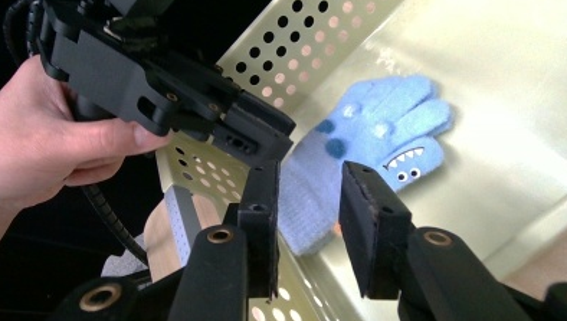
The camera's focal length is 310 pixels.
depth of point column 307, row 251 (centimetres) = 19.2
glove pixel = column 376, row 134
Distance (point column 422, row 174, point column 436, row 170) (centimetres) = 1.9
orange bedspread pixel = Not in this picture
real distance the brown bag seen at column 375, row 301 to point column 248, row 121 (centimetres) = Brown bag not visible
